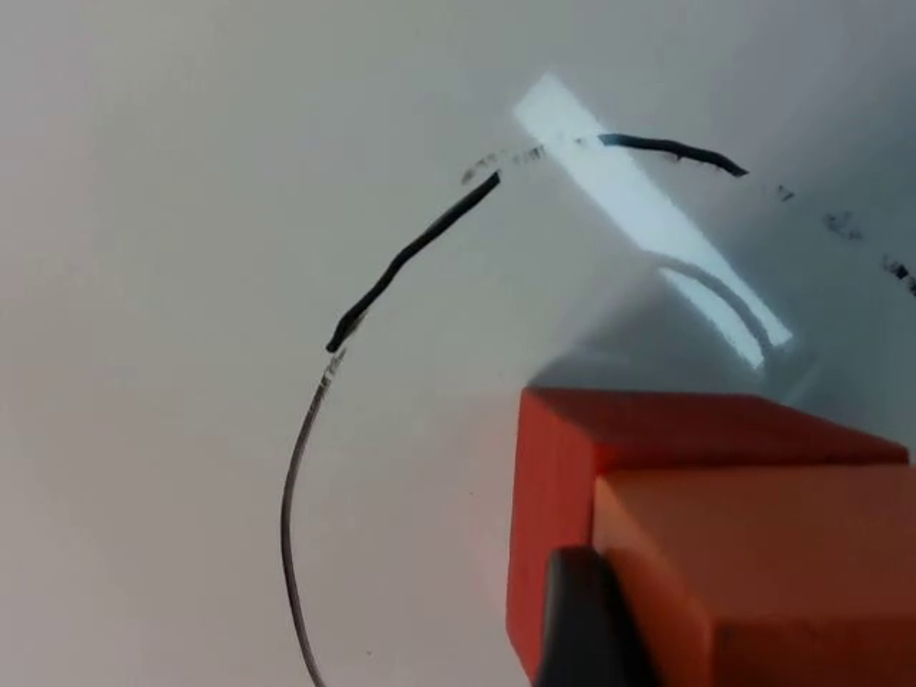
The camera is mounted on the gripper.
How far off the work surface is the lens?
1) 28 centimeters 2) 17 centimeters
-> 2)
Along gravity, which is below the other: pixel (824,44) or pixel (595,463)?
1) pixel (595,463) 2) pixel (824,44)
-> 2)
